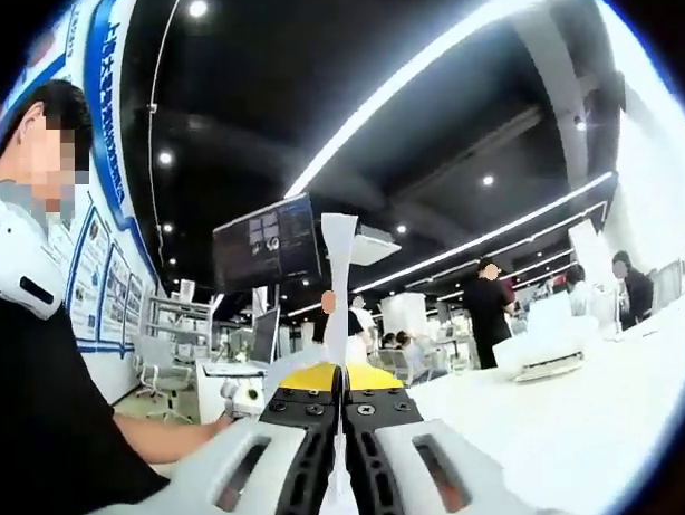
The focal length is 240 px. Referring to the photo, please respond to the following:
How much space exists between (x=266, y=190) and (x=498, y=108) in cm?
302.7

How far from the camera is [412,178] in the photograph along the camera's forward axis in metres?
2.830

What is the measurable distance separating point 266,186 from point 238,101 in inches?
48.18

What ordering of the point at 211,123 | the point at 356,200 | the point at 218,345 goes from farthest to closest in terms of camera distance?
the point at 218,345, the point at 356,200, the point at 211,123

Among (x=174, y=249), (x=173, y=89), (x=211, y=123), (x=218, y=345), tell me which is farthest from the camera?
(x=218, y=345)

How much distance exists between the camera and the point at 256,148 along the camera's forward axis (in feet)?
7.470

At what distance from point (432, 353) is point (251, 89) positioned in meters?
3.693

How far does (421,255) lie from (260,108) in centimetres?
391.0

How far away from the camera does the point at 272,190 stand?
2.891 metres

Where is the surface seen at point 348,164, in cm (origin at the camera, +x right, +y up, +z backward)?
(7.4, 109.4, -263.0)

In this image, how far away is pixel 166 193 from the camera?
2.580m

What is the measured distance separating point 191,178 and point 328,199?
1.899 m

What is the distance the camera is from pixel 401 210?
3.389 metres

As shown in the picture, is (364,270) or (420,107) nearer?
(420,107)

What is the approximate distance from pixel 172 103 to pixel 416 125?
2581mm

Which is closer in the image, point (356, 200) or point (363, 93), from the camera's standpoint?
point (363, 93)

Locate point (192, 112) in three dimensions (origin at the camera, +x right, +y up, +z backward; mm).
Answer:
(-1520, 1481, -1687)

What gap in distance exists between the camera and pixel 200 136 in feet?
6.504

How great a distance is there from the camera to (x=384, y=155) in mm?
2528

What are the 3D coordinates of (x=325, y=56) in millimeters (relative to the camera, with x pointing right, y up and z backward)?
(-141, 1714, -1456)

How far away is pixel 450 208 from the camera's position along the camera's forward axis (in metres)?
3.363

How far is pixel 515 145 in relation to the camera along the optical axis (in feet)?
7.062

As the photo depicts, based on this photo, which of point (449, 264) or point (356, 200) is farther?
point (449, 264)
